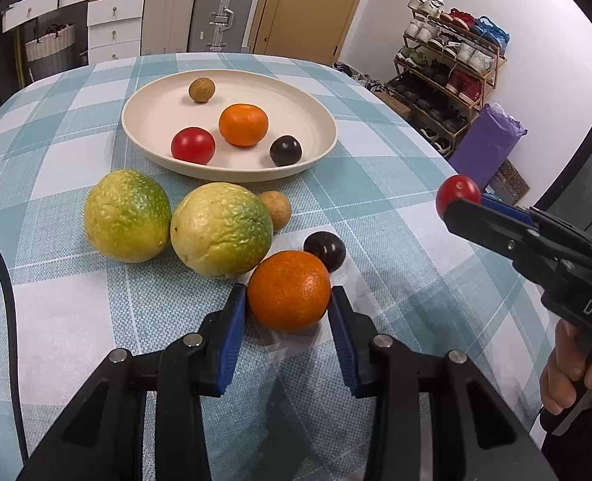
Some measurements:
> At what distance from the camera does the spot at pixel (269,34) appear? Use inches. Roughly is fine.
~71 in.
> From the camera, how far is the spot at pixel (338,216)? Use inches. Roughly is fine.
~9 in.
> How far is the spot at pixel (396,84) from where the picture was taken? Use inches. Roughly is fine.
~66 in.
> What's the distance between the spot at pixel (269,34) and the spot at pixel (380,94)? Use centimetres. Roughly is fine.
~123 cm.
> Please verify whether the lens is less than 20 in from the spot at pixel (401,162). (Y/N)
Y.
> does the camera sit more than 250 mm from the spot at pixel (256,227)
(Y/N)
N.
